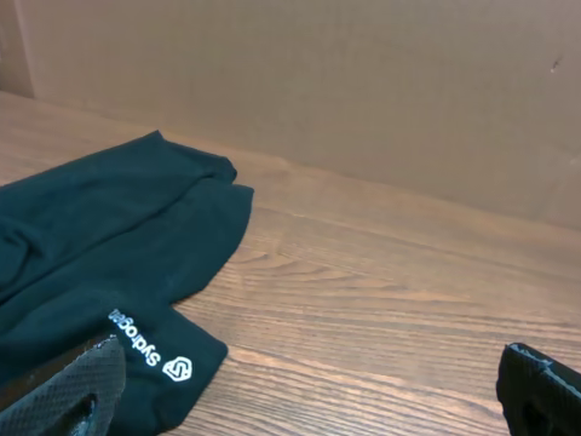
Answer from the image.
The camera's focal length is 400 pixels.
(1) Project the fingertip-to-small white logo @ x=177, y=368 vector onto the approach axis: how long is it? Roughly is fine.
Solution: 11 cm
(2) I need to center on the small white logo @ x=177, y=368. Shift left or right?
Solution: left
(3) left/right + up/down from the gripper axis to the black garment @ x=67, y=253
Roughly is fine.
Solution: 20 cm to the left, then 9 cm down
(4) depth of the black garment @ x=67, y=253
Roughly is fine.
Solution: 32 cm
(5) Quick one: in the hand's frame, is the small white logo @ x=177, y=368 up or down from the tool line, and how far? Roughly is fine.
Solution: 13 cm down
